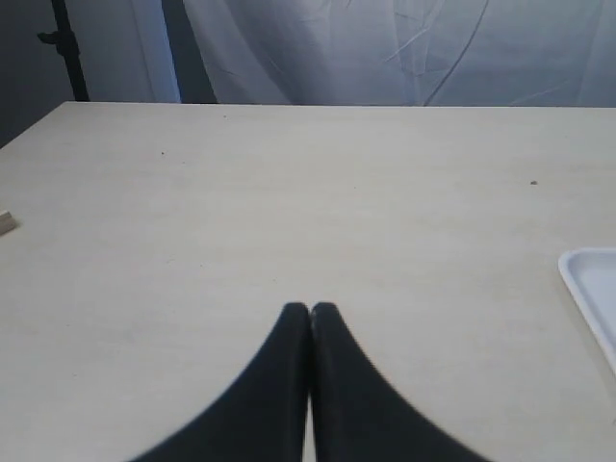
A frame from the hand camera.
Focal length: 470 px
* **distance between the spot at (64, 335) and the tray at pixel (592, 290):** 38.4 centimeters
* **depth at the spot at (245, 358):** 31.4 centimeters
